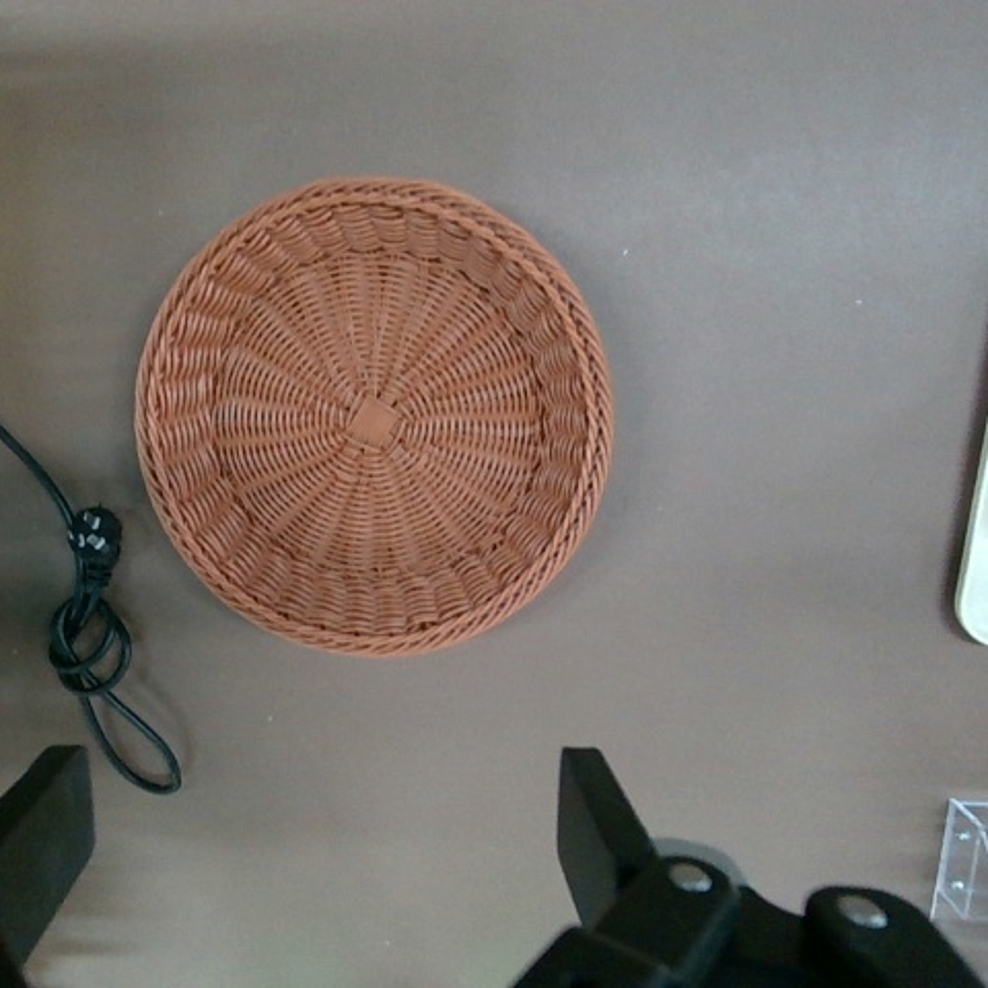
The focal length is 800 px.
The approach-axis offset between the TCP and the round reddish-brown wicker basket near (x=377, y=406) is 0.371 metres.
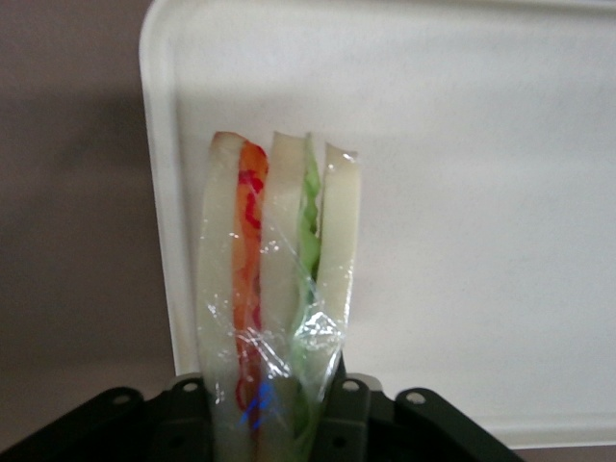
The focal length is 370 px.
The approach-axis offset between the TCP and the tray near (x=474, y=106) is 0.030 metres.
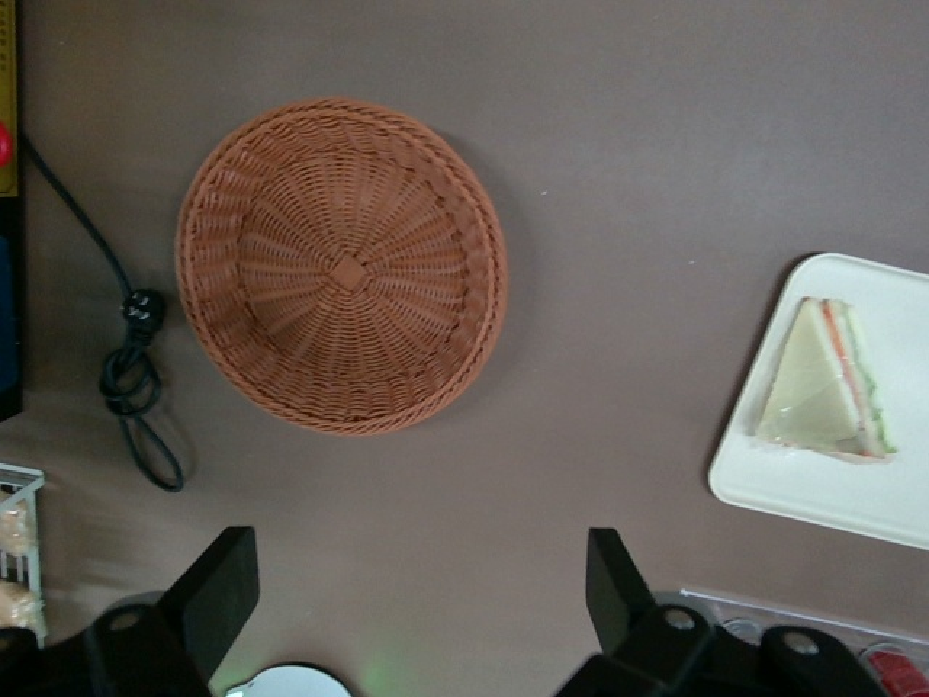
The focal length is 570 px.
The approach-axis offset between the TCP and the basket near (x=343, y=254) is 0.374 metres.
